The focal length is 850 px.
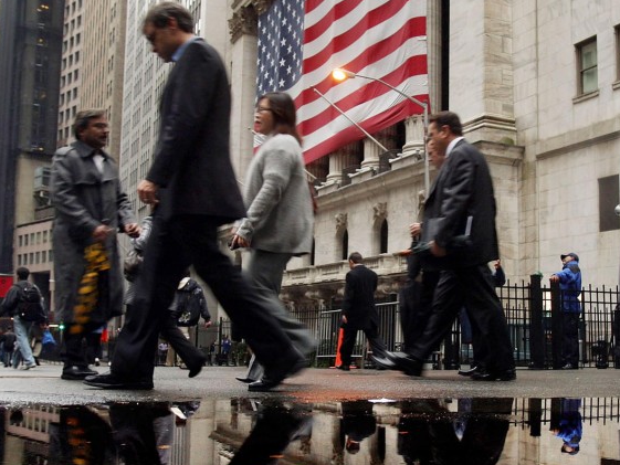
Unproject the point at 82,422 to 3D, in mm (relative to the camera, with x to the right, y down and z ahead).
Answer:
(-1067, 896, 4022)

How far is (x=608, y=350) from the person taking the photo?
15.7 m

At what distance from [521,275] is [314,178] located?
17.0 metres

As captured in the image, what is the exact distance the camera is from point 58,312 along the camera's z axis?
23.5 ft

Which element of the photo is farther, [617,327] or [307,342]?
[617,327]

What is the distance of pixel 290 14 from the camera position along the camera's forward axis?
4338cm

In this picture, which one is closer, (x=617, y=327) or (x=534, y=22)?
(x=617, y=327)

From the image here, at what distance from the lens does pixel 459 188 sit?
24.9 feet

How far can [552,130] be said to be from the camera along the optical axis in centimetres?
2644

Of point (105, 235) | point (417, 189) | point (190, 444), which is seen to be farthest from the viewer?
point (417, 189)

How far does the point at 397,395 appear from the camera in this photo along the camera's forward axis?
5.64m

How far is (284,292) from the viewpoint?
4305 centimetres

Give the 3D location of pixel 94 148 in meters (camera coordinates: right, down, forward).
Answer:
(-1.93, -0.75, 7.78)

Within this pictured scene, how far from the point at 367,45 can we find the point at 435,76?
9.84 feet

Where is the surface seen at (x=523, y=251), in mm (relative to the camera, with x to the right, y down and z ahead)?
(6860, 601, 26812)

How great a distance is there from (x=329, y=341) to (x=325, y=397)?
16.4 metres

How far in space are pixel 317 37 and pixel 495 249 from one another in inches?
1238

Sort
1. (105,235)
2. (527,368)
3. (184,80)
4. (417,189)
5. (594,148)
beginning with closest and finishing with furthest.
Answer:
(184,80) → (105,235) → (527,368) → (594,148) → (417,189)

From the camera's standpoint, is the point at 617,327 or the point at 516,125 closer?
the point at 617,327

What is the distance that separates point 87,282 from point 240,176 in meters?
46.0

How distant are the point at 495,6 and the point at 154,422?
27.2m

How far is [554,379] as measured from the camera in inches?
337

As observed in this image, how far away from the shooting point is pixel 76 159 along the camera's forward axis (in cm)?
749
